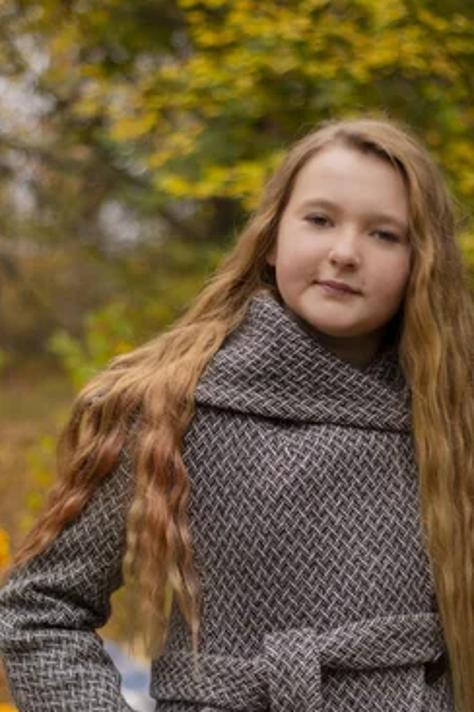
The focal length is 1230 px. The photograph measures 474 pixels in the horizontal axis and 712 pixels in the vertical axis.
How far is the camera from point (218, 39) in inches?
153

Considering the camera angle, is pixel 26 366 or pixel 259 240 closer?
pixel 259 240

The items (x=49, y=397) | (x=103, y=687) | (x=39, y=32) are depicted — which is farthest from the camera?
(x=49, y=397)

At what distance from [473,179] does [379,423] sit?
1.86 m

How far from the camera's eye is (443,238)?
2043mm

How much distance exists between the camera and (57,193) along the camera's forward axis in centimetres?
894

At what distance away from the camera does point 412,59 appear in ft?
11.8

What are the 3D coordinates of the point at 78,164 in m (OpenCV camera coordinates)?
(-0.96, -1.16, 7.64)

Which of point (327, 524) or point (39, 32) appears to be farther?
point (39, 32)

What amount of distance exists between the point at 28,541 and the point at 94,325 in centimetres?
327

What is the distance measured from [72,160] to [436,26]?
15.5 ft

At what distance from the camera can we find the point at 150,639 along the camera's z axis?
1.85m

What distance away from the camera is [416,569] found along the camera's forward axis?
1.89 meters

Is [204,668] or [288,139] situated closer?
[204,668]

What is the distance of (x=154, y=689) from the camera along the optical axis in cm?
189

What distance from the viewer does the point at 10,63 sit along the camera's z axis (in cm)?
503

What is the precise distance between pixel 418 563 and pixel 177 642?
1.28 feet

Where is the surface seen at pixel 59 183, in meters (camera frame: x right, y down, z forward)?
(-1.17, -1.13, 8.28)

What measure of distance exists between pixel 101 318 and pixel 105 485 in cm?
321

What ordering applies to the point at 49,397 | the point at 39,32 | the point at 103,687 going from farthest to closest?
the point at 49,397
the point at 39,32
the point at 103,687

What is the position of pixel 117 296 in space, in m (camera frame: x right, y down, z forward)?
(-1.19, -0.59, 12.45)

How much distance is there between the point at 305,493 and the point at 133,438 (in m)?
0.28

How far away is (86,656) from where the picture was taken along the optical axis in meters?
1.81
